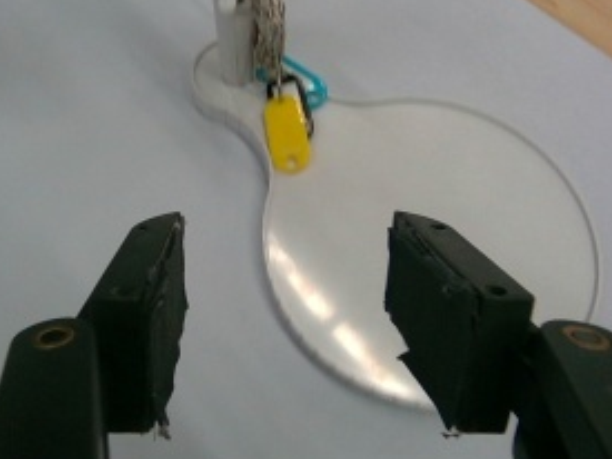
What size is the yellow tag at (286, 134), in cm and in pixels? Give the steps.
True size ≈ 4.6 cm
Opposite edges: (280, 95), (293, 172)
Apparent size = √((293 - 280)² + (172 - 95)²) = 78 px
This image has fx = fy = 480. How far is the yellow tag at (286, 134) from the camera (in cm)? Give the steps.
Depth = focal length × true size / apparent size = 480 × 4.6 / 78 = 28.3 cm
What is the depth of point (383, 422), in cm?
22.5
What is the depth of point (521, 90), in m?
0.294
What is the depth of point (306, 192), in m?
0.261
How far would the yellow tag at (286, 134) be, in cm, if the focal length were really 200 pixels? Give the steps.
Depth = focal length × true size / apparent size = 200 × 4.6 / 78 = 11.8 cm
